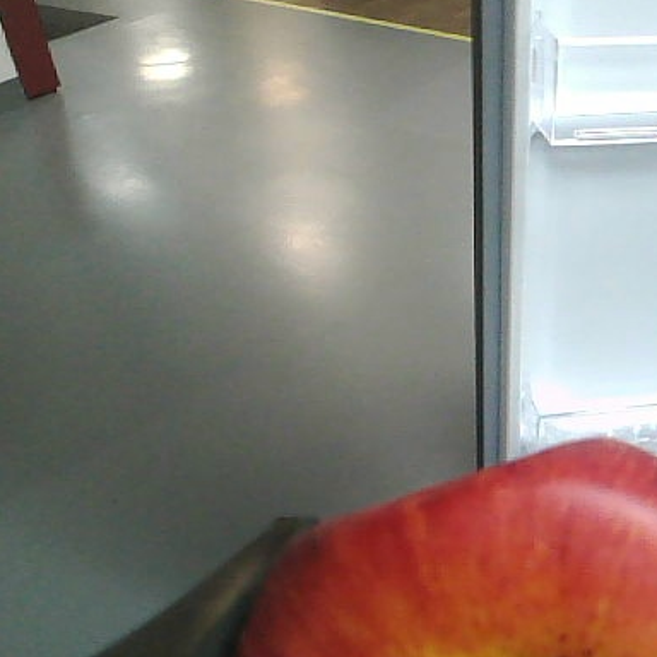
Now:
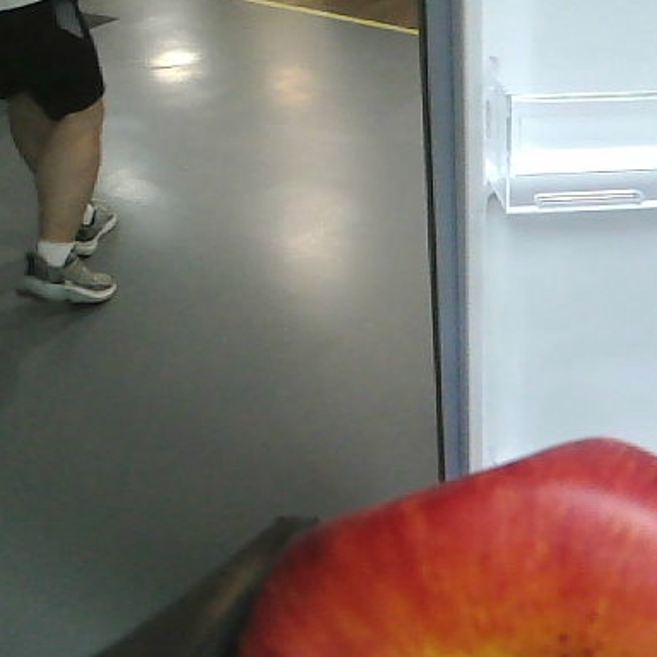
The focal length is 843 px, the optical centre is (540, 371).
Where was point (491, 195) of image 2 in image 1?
[535, 134]
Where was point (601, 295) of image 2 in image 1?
[625, 229]
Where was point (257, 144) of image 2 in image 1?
[259, 136]
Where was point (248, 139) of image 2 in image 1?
[250, 132]
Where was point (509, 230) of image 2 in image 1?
[548, 165]
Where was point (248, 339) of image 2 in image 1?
[262, 319]
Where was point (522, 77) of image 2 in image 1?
[563, 28]
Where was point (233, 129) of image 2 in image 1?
[235, 122]
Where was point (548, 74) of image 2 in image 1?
[585, 24]
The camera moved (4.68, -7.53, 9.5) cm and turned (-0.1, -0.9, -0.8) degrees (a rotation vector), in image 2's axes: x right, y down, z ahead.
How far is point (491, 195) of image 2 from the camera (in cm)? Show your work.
Match in image 1: (535, 134)
Lens distortion: small
Corrected for the turn = (535, 134) rotated by (0.1, 0.9, 0.8) degrees = (552, 132)
Shift in y = 132 − 195 = -63 px
Pixels from centre = 132 − 371 = -239 px
Depth = (focal length × move down − pixels from centre × move ahead) ÷ shift = (843 × (-7.53) − (-239) × 9.5) ÷ (-63) = (-6347.79 − (-2270.5)) ÷ (-63) = -4077.29 ÷ (-63) = 64.7 cm
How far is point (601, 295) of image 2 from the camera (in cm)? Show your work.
Match in image 1: (625, 229)
Lens distortion: small
Corrected for the turn = (625, 229) rotated by (0.1, 0.9, 0.8) degrees = (640, 229)
Shift in y = 229 − 295 = -66 px
Pixels from centre = 229 − 371 = -142 px
Depth = (focal length × move down − pixels from centre × move ahead) ÷ shift = (843 × (-7.53) − (-142) × 9.5) ÷ (-66) = (-6347.79 − (-1349)) ÷ (-66) = -4998.79 ÷ (-66) = 75.7 cm
